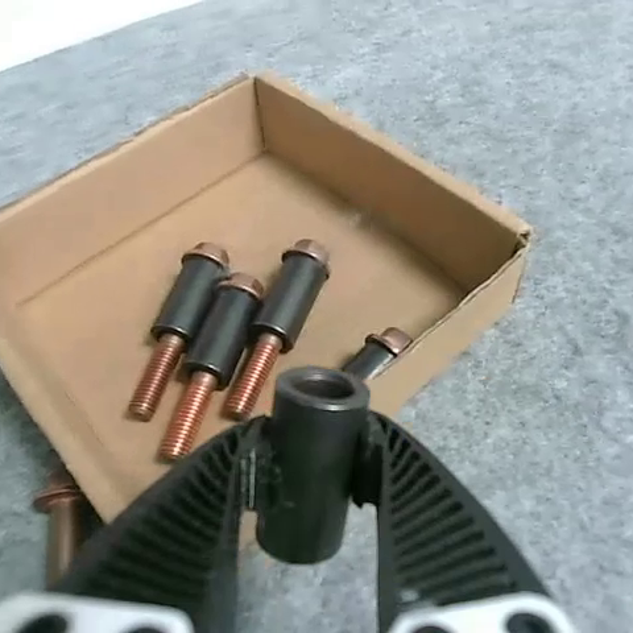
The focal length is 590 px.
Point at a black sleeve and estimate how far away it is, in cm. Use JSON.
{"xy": [306, 495], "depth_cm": 11.8}
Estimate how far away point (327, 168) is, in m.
0.259
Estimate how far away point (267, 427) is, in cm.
12.3
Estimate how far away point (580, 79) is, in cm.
30.5
